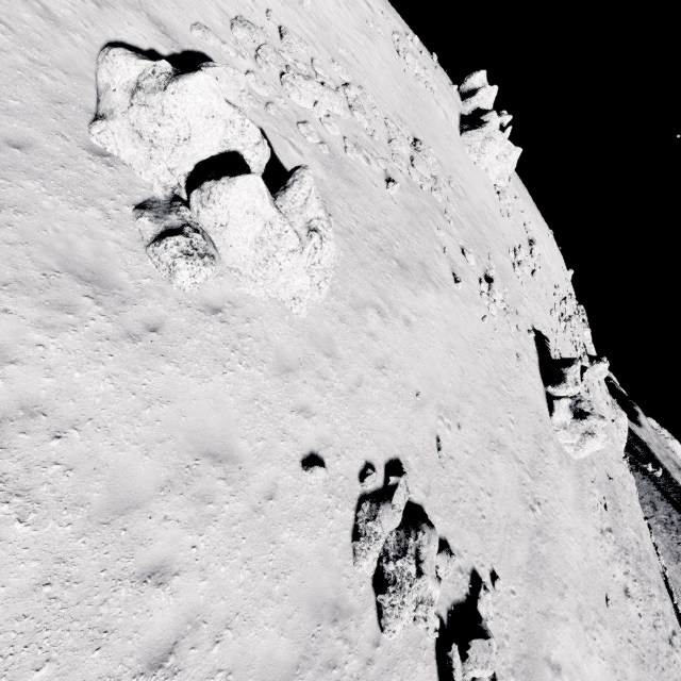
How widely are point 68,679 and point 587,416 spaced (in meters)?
26.7

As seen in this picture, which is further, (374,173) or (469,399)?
(374,173)

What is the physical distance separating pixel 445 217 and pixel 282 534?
18913mm

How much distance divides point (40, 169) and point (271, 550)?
28.3 feet

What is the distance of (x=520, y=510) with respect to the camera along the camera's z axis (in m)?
14.8

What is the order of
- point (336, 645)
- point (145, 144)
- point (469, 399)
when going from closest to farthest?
point (336, 645), point (145, 144), point (469, 399)

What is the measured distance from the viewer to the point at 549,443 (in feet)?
66.6

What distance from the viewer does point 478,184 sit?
26.8m

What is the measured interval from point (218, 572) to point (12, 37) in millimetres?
11518

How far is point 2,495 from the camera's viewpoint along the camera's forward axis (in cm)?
456

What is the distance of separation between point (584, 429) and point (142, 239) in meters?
26.3

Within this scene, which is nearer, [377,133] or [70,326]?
[70,326]

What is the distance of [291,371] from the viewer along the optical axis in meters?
8.74

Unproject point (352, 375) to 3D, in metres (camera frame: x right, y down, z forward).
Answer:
(0.37, 1.05, 10.35)

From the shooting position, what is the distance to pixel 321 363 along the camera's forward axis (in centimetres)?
962

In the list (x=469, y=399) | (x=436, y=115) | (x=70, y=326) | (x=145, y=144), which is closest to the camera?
(x=70, y=326)

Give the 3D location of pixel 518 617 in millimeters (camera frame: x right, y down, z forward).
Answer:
(6187, 9622, 11820)

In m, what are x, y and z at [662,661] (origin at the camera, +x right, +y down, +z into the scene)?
(18.39, 18.33, 19.45)

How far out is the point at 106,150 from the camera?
7.57 m

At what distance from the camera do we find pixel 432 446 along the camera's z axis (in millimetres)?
11930

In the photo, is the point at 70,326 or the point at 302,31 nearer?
the point at 70,326

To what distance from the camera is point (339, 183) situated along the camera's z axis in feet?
45.4

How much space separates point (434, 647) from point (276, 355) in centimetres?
845
